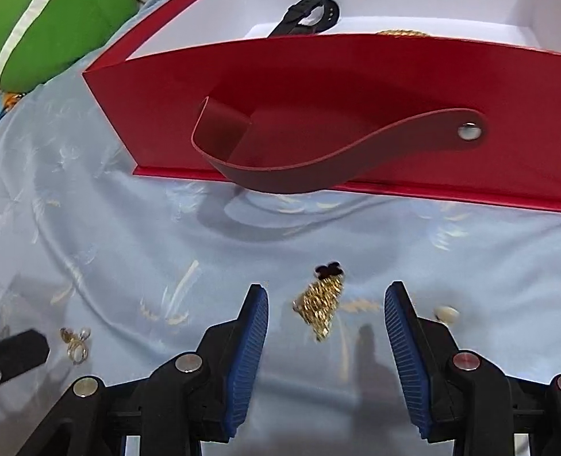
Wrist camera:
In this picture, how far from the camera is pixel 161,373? 7.8 cm, roughly.
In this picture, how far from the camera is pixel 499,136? 13.5 cm, roughly.
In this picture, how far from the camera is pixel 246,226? 20.0 cm, roughly.
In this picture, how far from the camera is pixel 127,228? 22.5 cm, roughly.
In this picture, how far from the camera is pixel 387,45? 12.1 cm, roughly.
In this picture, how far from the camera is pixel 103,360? 17.1 cm, roughly.
